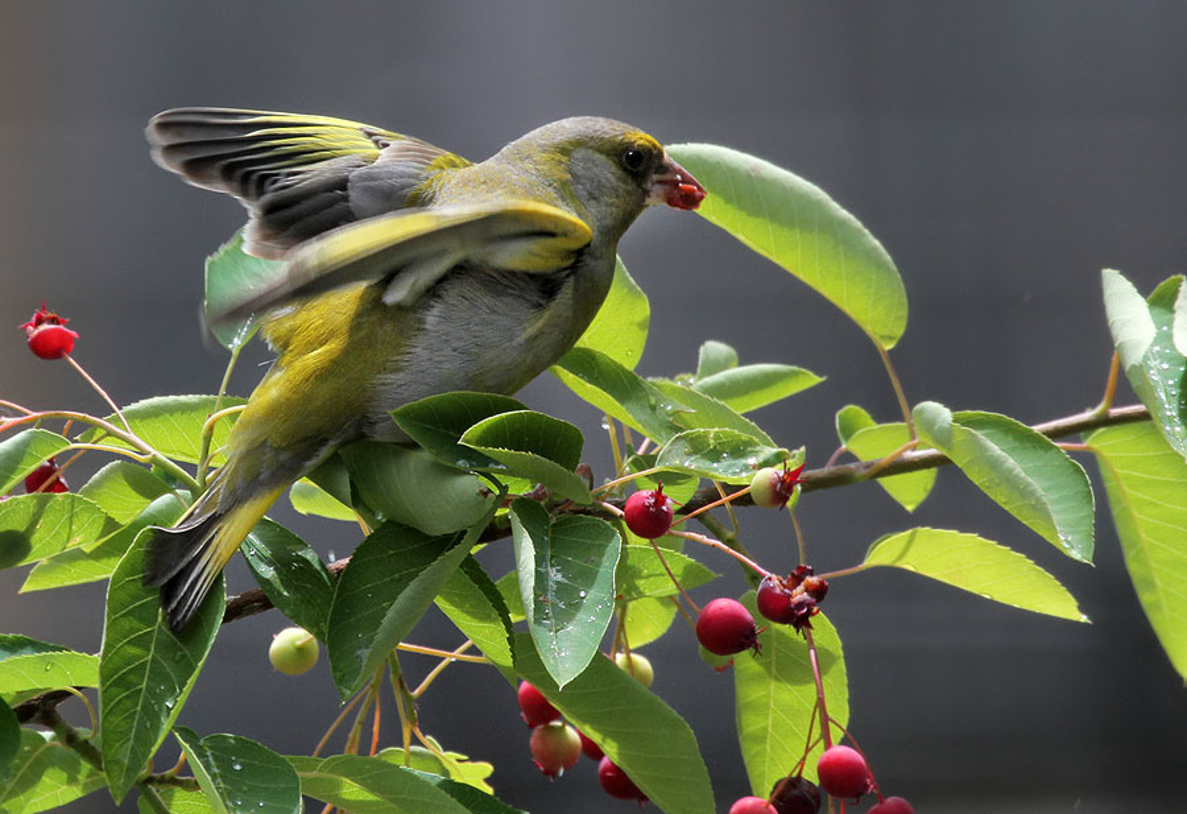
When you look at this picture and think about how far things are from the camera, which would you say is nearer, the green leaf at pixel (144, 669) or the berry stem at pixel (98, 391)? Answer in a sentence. Measured from the camera, the closer of the green leaf at pixel (144, 669) and the berry stem at pixel (98, 391) is the green leaf.
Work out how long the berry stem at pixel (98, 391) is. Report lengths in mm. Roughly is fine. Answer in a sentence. The actual length of the berry stem at pixel (98, 391) is close to 25 millimetres.
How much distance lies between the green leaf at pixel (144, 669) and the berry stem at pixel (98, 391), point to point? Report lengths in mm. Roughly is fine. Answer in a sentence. A straight line from the green leaf at pixel (144, 669) to the berry stem at pixel (98, 391) would be 124 millimetres long.
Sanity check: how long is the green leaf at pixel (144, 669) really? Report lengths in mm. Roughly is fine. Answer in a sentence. The span of the green leaf at pixel (144, 669) along its longest direction is 53 millimetres.
